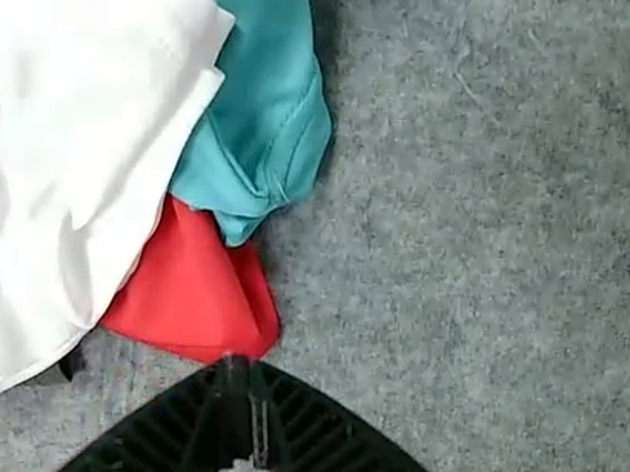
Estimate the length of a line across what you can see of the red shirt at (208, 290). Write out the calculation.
Actual size ≈ 4.5 cm
Endpoints: (175, 354), (232, 247)
Size in pixels = sqrt((232 - 175)^2 + (354 - 247)^2) = 121 px
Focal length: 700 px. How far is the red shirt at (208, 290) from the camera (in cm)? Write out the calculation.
Depth = focal length * actual size / size in pixels = 700 * 4.5 / 121 = 26.0 cm
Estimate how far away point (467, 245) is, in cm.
26.7
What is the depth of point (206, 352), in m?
0.26
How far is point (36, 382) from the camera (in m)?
0.28
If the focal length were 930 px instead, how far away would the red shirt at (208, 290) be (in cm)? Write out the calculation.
Depth = focal length * actual size / size in pixels = 930 * 4.5 / 121 = 34.6 cm
